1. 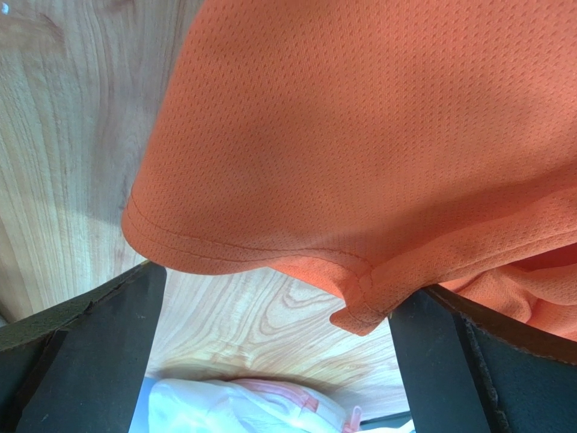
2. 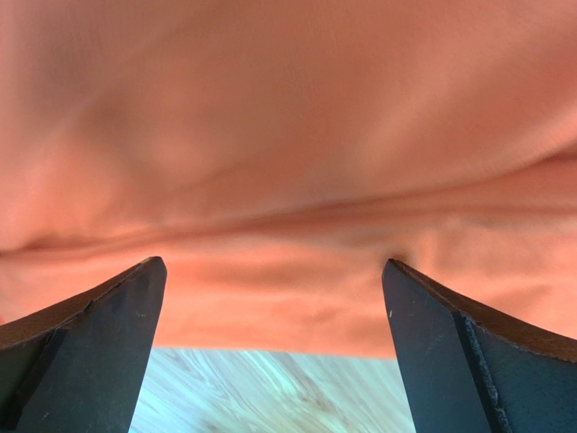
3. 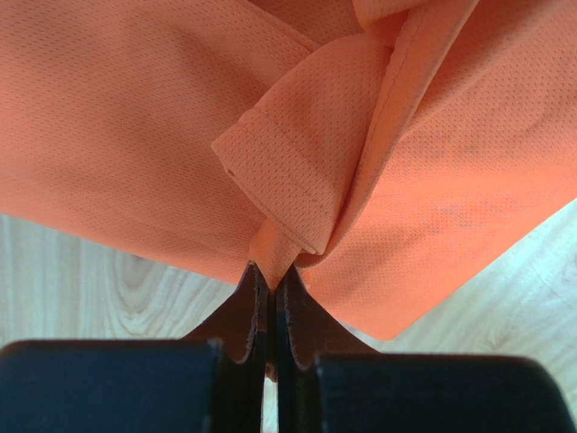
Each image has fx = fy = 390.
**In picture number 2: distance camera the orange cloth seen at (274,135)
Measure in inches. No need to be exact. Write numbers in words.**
five inches

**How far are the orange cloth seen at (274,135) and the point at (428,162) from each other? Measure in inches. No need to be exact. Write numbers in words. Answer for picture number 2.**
two inches

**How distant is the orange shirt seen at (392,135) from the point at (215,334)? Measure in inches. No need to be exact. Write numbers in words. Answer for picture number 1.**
seven inches

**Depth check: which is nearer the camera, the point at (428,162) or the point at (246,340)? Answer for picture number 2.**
the point at (428,162)

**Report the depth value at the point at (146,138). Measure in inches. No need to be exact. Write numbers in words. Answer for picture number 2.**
six inches

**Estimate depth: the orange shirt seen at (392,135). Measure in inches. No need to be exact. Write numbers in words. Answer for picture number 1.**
four inches

